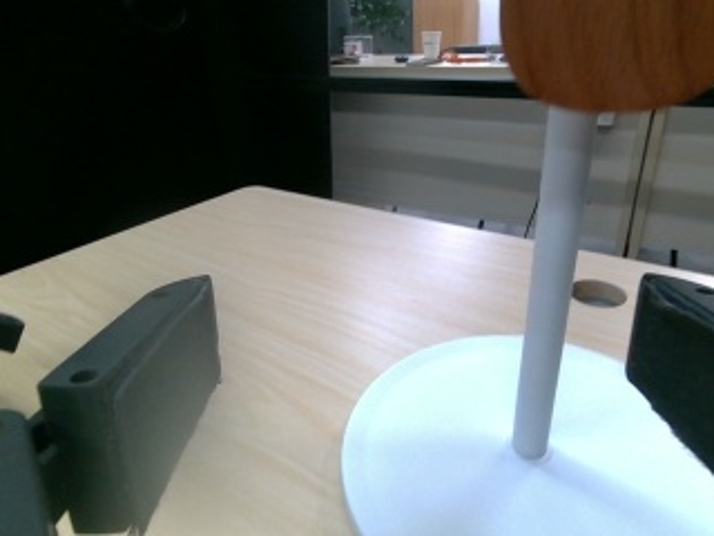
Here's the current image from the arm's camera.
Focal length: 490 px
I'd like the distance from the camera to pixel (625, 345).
0.361 metres
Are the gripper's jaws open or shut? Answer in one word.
Open
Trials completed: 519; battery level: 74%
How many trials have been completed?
519 trials have been completed.
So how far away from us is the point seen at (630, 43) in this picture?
0.148 metres
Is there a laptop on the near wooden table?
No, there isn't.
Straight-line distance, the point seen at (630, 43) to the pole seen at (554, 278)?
0.097 metres
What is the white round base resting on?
The light wooden table.
